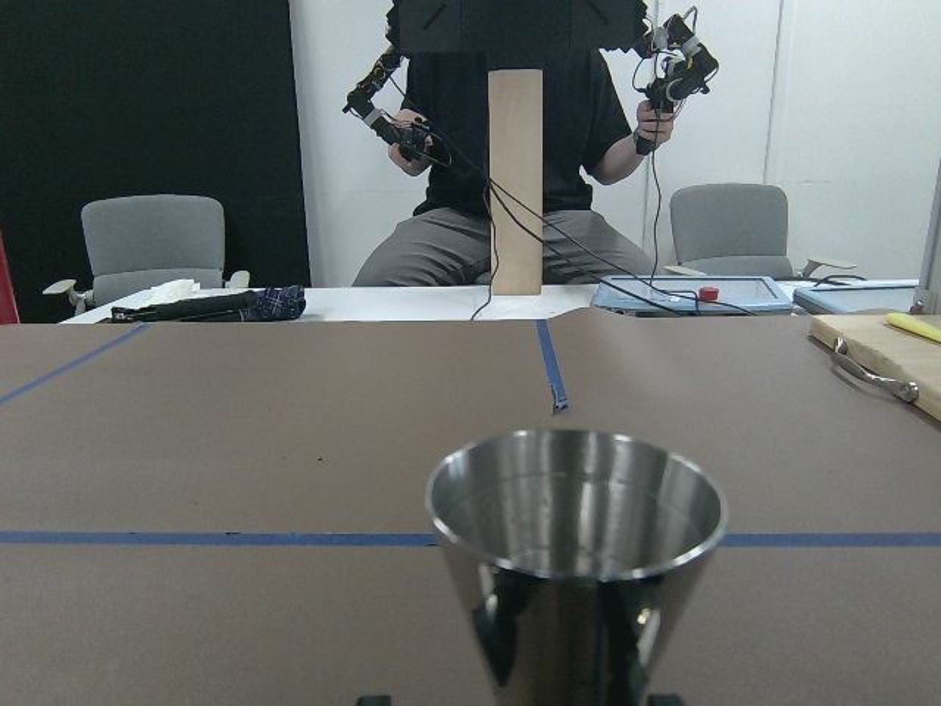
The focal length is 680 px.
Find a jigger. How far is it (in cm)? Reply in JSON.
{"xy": [580, 536], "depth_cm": 13.5}
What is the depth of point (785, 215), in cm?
235.8
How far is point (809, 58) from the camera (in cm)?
235.8
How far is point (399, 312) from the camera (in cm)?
119.2
